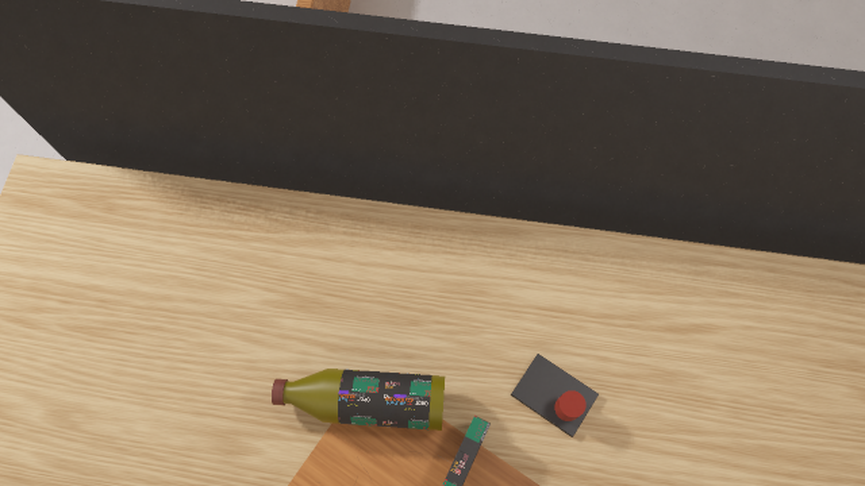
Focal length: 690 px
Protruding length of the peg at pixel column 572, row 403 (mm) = 34
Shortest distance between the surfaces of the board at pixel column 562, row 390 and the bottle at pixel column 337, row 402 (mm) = 80
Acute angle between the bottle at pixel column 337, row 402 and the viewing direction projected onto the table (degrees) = 85
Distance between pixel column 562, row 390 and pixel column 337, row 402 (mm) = 269
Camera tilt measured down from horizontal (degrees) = 68
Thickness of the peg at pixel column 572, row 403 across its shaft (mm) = 30
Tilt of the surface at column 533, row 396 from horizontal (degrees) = 0
